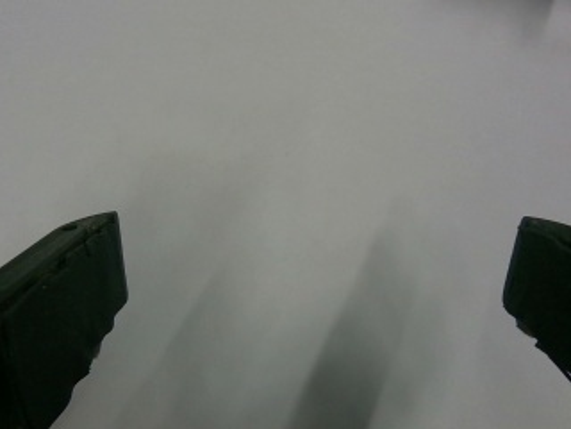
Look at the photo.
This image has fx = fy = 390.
Q: Which of the two, the spot at (x=273, y=383) or the spot at (x=52, y=265), is further from the camera?
A: spot at (x=273, y=383)
Q: Quick check: how far is the spot at (x=316, y=220) from the spot at (x=52, y=265) (cm)? Roughly is fine. Just the number.
A: 10
Q: Let me check the distance from the spot at (x=348, y=222) to the spot at (x=195, y=143). [cm] Roughly is fine. Just the number.
A: 7
Q: Is the camera more than 25 centimeters away from the spot at (x=348, y=222)? (yes/no)
A: no
Q: Estimate how far the spot at (x=273, y=383) lies from the spot at (x=355, y=43) in the physical scene. [cm] Roughly is fine. Just the number.
A: 17
